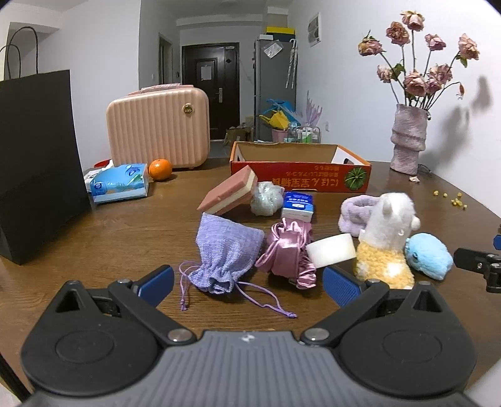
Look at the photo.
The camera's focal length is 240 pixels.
1. Which way across the photo must the box at <293, 166> be dragged so that it reaches the pink suitcase at <150, 126>? Pick right or left.
(1) left (2) right
1
2. what's the camera-frame offset from the lilac woven cloth pouch at <230, 246> to the plush at <426, 255> (left/right, up/down, forward/back)?
(1) right 27 centimeters; down 2 centimeters; back 3 centimeters (2) left 27 centimeters; down 2 centimeters; back 3 centimeters
1
3. Is the lilac woven cloth pouch too wide to be grasped by fingers that can open only to 20 centimeters?
(1) No (2) Yes
1
4. The lilac woven cloth pouch stays where it is. Does the pink suitcase at <150, 126> need to move up or down in the image to get there?
(1) down (2) up
1
5. To get the box at <293, 166> over to the lilac woven cloth pouch, would it have to move closer to the camera or farther from the camera?
(1) farther (2) closer
2
